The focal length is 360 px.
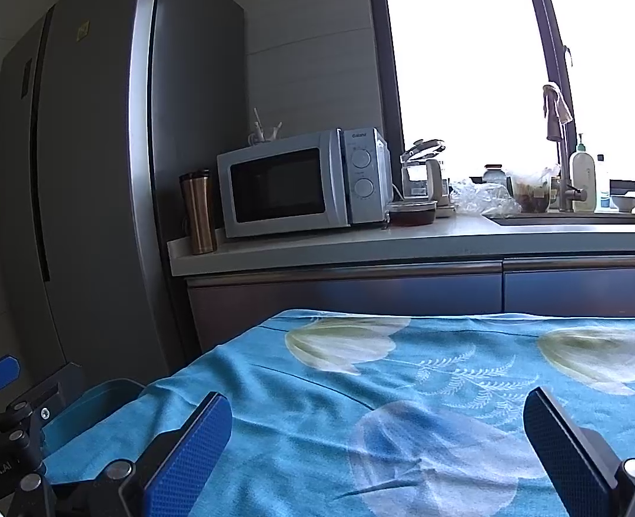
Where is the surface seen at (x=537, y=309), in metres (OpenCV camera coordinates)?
(0.423, 0.094, 0.607)

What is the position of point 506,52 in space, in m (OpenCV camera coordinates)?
(0.674, -0.810, 1.085)

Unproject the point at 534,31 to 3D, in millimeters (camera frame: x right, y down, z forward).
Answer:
(785, -924, 1028)

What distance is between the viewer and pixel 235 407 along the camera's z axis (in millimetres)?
317

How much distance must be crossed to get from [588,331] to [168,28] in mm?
1135

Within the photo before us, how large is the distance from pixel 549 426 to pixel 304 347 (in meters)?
0.374

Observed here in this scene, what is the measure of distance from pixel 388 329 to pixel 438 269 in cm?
27.1

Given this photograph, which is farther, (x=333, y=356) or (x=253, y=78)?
(x=253, y=78)

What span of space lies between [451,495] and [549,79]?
4.725 feet

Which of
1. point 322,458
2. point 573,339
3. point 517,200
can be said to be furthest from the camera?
point 517,200

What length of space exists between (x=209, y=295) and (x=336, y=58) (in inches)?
36.56

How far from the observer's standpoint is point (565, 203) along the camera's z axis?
95.3 cm

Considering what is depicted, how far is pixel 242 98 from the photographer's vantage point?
1.248 meters

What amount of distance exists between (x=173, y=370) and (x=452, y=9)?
1547 millimetres

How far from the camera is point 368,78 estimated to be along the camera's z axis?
116.5cm

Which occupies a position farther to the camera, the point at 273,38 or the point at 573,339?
the point at 273,38

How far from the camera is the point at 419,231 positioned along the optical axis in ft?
2.487

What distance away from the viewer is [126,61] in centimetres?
69.6

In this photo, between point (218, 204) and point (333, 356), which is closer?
point (333, 356)

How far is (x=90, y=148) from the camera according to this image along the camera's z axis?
0.768 meters

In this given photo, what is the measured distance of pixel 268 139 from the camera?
3.741ft

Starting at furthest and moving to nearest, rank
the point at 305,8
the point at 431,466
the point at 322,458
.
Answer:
the point at 305,8 → the point at 322,458 → the point at 431,466

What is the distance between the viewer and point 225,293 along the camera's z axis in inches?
32.18
